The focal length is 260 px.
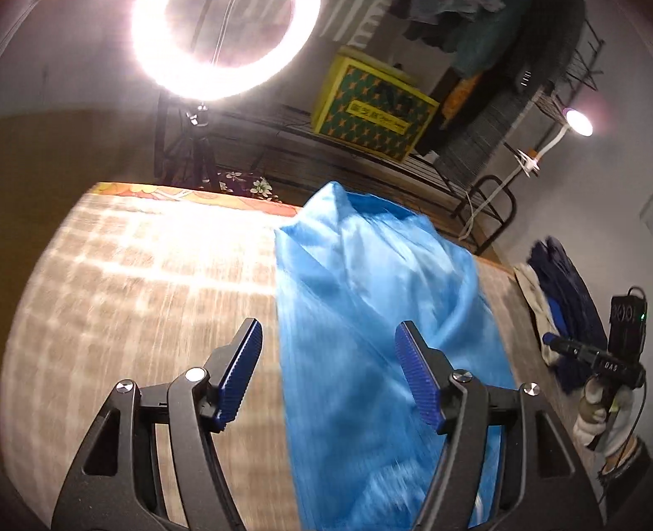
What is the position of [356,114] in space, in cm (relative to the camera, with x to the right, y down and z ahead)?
(9.3, -46.4, 68.6)

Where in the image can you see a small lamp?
(578, 122)

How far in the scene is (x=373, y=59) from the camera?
610mm

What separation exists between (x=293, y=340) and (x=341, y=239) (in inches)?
5.72

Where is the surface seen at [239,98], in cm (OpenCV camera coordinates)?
(-28.6, -54.4, 66.8)

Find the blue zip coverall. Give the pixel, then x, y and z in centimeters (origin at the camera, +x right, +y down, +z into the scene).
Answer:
(368, 321), at (4.1, 5.5, 24.8)

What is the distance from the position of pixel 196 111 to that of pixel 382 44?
755mm

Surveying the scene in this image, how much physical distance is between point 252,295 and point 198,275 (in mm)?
58

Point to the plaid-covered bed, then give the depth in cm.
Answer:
[130, 295], 18.3 cm

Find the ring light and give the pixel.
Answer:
(226,41)

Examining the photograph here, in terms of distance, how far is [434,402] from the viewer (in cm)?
6.9

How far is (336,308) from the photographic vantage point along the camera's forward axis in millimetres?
252

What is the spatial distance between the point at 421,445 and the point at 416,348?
0.574 feet

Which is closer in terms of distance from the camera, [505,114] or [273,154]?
[505,114]

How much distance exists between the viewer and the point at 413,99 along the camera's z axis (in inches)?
25.52

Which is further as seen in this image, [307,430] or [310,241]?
[310,241]

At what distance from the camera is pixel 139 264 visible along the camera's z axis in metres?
0.206

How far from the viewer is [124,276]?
191 mm

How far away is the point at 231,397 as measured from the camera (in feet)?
0.240

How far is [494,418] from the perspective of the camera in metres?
0.062
